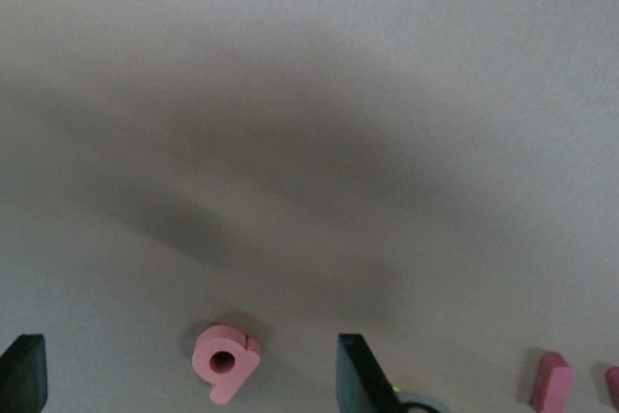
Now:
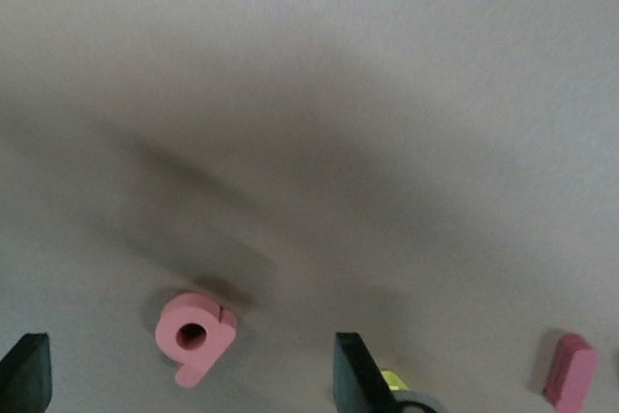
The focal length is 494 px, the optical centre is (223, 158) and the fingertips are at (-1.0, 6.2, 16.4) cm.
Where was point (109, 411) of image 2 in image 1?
out of view
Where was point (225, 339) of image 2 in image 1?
[251, 364]
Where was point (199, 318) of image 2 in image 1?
[228, 346]
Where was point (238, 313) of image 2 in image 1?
[261, 340]
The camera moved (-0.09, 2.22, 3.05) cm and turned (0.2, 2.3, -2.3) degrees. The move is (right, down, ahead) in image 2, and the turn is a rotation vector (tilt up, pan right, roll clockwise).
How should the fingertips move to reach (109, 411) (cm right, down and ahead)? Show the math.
Match in image 1: out of view, so can't triangulate
Depth by eye: about 19.2 cm
Right of the camera = (x - centre x) * depth / focal length = (109 - 223) * 19.2 / 494 = -4.4 cm
Down from the camera = (y - centre y) * depth / focal length = (411 - 158) * 19.2 / 494 = 9.8 cm
Offset = (right, down, depth) - fingertips = (-4.4, 9.8, 19.2) - (-1.0, 6.2, 16.4) = (-3.4, 3.6, 2.8) cm
Between the fingers? no
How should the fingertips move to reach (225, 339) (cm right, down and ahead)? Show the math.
Match in image 1: (251, 364)
Lens distortion: small
Corrected for the turn = (251, 364) rotated by (-0.2, -2.3, 2.3) degrees = (223, 366)
Parallax in y = 366 - 339 = 27 px
Pixels from centre = 366 - 158 = 208 px
Depth = (focal length * move down - pixels from centre * move ahead) / parallax = (494 * 2.22 - 208 * 3.05) / 27 = (1096.68 - 634.4) / 27 = 462.28 / 27 = 17.1 cm
Right of the camera = (x - centre x) * depth / focal length = (225 - 223) * 17.1 / 494 = 0.1 cm
Down from the camera = (y - centre y) * depth / focal length = (339 - 158) * 17.1 / 494 = 6.3 cm
Offset = (right, down, depth) - fingertips = (0.1, 6.3, 17.1) - (-1.0, 6.2, 16.4) = (1.1, 0.1, 0.7) cm
Between the fingers? maybe
